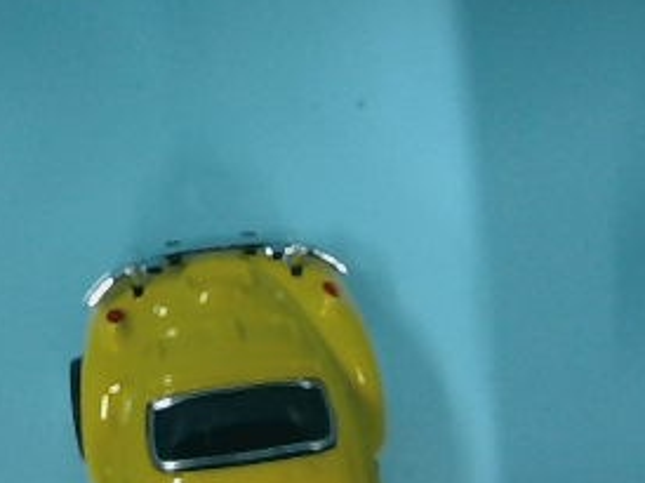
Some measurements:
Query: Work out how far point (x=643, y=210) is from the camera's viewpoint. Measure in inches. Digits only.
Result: 7.5
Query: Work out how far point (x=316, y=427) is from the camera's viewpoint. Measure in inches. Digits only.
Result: 6.0
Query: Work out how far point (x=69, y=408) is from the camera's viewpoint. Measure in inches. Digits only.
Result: 7.0
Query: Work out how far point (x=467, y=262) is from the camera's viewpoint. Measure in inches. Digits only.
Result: 7.3
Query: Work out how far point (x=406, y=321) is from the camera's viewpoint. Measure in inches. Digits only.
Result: 7.3
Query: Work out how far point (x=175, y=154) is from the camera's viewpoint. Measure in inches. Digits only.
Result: 6.9
